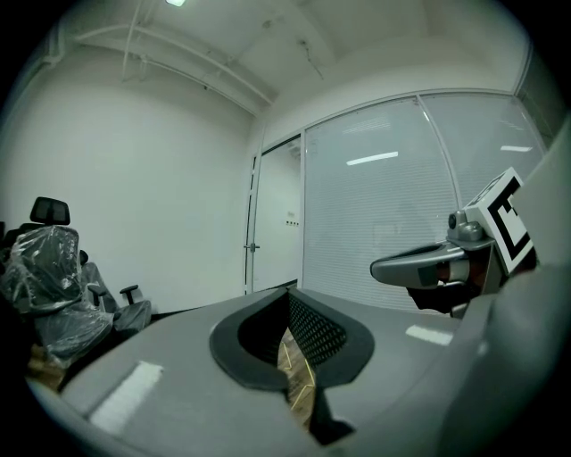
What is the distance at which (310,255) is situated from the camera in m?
1.133

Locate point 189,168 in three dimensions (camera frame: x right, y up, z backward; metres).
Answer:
(-1.155, 0.708, -1.332)

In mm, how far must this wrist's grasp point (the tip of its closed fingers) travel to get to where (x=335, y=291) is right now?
1040

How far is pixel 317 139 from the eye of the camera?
46.25 inches

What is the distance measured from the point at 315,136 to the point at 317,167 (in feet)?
1.214

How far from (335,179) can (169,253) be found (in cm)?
178.6

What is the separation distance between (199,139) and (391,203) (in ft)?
7.138

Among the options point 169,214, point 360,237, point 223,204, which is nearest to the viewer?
point 360,237

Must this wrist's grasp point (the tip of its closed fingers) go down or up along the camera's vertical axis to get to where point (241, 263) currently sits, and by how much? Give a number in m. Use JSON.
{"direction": "down", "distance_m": 0.457}

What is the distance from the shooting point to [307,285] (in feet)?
3.701

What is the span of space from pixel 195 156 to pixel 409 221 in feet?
7.256

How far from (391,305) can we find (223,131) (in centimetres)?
271.6

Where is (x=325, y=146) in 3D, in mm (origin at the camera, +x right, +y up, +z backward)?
(361, 748, -1114)

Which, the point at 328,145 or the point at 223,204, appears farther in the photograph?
the point at 223,204

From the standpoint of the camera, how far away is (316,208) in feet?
3.738

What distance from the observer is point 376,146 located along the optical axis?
0.830 meters

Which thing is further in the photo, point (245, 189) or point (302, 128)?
point (245, 189)

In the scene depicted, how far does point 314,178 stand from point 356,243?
26.16 inches

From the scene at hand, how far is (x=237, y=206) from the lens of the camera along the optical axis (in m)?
1.818

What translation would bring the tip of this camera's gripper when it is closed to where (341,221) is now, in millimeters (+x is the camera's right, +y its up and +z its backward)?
(416, 96, -883)

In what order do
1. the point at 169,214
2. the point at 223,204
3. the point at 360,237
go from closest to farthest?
the point at 360,237 < the point at 169,214 < the point at 223,204

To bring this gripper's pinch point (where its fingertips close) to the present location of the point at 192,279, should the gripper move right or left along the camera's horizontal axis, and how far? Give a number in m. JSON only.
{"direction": "left", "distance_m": 1.102}

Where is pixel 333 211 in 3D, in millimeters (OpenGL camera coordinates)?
(377, 131, -1042)

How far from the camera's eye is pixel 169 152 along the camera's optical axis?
112.9 centimetres

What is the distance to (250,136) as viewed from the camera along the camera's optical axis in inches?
76.84

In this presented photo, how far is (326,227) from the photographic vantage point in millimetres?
1069

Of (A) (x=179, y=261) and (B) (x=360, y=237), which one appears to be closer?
(B) (x=360, y=237)
